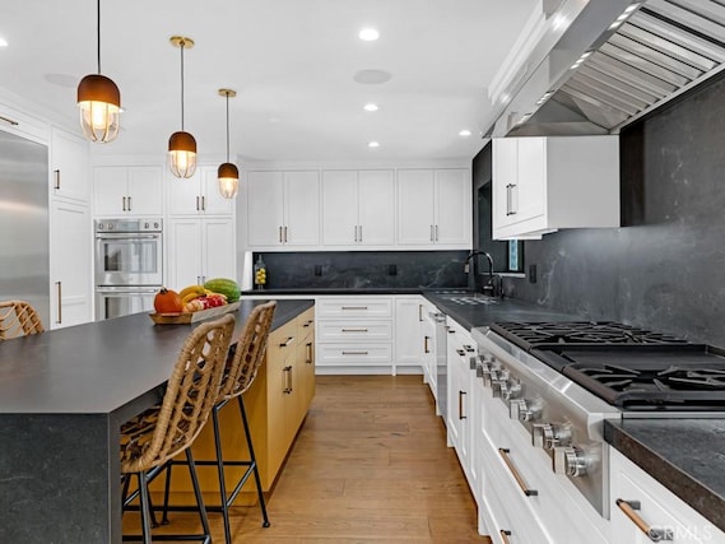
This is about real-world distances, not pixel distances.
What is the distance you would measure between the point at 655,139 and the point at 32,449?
7.15 feet

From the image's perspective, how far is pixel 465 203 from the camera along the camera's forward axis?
5.90 meters

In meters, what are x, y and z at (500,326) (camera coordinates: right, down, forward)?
(0.57, 0.23, 2.22)

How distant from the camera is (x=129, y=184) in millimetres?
5724

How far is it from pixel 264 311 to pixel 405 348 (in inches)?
144

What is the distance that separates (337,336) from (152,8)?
12.1 feet

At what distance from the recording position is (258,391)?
2.57 meters

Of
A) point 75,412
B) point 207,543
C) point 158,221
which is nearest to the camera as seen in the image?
point 75,412

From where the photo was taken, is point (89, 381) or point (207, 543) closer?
point (89, 381)

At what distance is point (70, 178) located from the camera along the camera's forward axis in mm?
4493

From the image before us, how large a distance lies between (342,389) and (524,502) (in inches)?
140

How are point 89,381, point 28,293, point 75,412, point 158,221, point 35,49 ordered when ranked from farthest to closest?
point 158,221
point 28,293
point 35,49
point 89,381
point 75,412

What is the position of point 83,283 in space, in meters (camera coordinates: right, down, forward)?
(-2.42, 0.10, 4.70)

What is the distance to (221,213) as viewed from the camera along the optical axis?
18.5 feet

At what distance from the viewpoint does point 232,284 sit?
346 cm

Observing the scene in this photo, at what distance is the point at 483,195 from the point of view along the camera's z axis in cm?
551

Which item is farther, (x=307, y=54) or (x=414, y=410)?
(x=414, y=410)

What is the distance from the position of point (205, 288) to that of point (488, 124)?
2.03 metres

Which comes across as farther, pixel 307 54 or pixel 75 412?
pixel 307 54

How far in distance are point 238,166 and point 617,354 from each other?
15.9 ft

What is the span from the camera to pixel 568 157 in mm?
2354

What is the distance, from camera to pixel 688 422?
2.99ft

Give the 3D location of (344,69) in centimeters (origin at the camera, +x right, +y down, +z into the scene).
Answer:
(-11, -122, 325)
